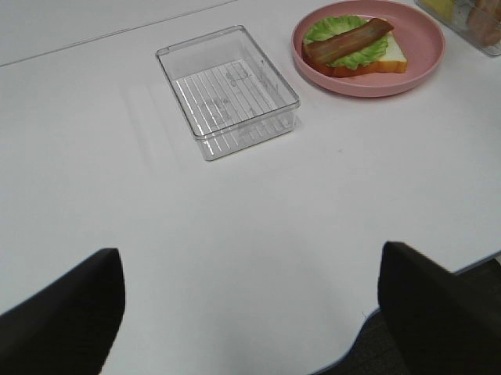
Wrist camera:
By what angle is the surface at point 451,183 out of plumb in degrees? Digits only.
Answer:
90
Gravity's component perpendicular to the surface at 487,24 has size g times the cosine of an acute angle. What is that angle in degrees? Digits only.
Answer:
79
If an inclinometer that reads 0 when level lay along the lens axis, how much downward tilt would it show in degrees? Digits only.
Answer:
54
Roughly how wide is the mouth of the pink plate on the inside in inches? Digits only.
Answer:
7.9
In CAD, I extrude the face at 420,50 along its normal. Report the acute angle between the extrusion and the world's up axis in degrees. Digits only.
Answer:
23
